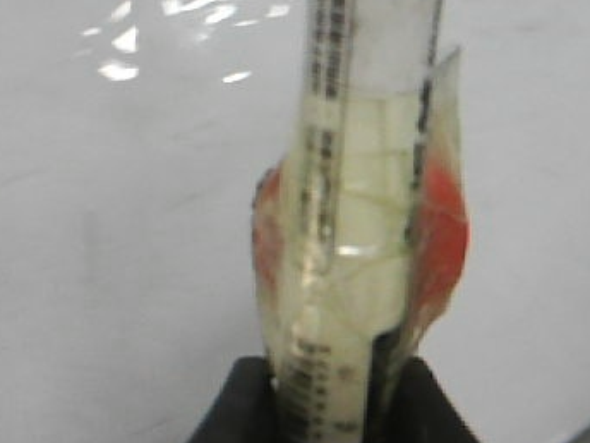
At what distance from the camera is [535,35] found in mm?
218

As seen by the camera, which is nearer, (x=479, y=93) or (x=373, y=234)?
(x=373, y=234)

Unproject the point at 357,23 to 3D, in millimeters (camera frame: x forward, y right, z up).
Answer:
(84, 6, 20)

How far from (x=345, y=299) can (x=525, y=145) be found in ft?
0.48

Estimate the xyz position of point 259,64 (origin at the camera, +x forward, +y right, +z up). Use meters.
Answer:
(0.201, -0.008, 0.037)

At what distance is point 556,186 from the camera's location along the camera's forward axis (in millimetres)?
231

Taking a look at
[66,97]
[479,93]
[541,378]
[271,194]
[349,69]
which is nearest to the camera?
[349,69]

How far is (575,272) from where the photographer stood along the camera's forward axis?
0.788ft

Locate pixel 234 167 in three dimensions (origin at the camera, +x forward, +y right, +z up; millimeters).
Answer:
(205, -15, 13)

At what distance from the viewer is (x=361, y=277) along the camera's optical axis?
3.64 inches

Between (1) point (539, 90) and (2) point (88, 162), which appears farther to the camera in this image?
(1) point (539, 90)

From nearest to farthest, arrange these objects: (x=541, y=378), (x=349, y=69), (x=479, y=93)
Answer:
(x=349, y=69)
(x=479, y=93)
(x=541, y=378)

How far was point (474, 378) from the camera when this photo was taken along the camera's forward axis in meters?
0.24

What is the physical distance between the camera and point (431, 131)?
0.09m

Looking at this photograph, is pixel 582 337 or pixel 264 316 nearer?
pixel 264 316

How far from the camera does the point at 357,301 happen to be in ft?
0.31

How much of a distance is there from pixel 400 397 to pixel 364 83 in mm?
39

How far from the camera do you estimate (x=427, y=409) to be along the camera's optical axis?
0.10 m

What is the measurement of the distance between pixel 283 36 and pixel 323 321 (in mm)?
119

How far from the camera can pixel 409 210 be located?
0.298ft

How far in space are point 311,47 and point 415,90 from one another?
0.47 inches

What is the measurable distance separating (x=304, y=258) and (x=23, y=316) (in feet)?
0.41

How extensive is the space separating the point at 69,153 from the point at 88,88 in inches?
0.61
